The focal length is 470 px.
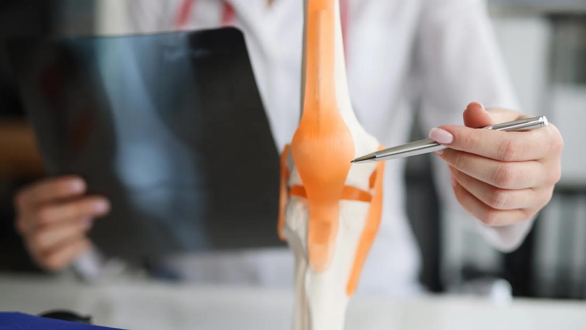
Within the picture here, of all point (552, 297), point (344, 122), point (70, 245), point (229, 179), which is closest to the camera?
point (344, 122)

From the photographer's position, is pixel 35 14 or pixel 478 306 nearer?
pixel 478 306

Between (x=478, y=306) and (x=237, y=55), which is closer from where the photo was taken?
(x=237, y=55)

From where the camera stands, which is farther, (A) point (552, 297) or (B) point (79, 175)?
(A) point (552, 297)

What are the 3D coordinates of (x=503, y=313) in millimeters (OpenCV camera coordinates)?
(171, 121, 383)

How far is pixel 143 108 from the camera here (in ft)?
1.10

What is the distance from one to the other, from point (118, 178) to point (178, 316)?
12 centimetres

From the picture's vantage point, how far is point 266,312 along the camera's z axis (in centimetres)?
39

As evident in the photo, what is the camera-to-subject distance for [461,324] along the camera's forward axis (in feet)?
1.21

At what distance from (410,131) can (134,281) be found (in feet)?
2.70

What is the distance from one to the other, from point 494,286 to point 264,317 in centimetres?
28

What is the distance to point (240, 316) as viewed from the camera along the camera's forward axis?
0.38 m

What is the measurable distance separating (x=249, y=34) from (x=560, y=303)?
35cm

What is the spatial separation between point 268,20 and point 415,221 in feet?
2.72

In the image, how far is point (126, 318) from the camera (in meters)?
0.37

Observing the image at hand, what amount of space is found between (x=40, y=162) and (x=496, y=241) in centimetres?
116

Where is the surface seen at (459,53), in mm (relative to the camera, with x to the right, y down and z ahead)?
(173, -115, 487)

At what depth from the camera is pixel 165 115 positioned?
331 millimetres

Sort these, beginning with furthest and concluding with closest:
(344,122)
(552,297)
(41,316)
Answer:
(552,297), (41,316), (344,122)

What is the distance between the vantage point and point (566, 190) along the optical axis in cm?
112

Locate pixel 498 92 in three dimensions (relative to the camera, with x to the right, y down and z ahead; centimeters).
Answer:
(19, -7, 44)

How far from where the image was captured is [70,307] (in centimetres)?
40

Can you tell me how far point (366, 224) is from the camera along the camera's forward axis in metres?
0.25
